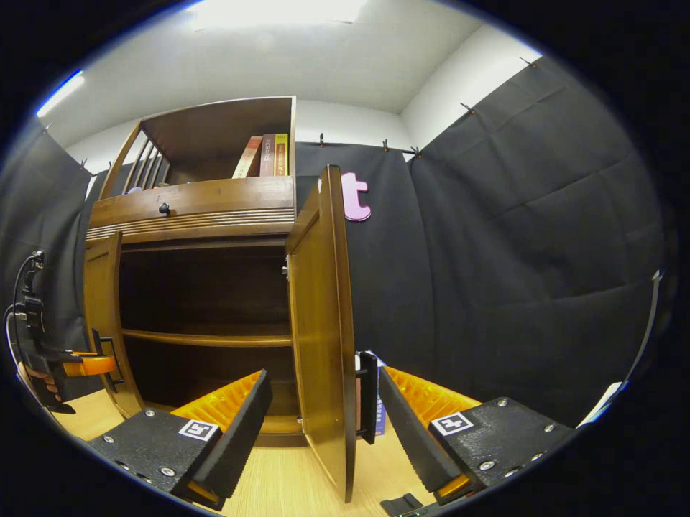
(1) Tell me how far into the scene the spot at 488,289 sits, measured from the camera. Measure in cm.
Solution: 80.6
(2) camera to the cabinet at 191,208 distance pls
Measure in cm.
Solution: 41.5
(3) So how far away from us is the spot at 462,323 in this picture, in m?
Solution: 0.903
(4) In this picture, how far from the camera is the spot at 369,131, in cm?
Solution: 202.9
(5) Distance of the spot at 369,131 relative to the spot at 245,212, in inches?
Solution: 84.8
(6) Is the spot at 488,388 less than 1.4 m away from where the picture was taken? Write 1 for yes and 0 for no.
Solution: 1
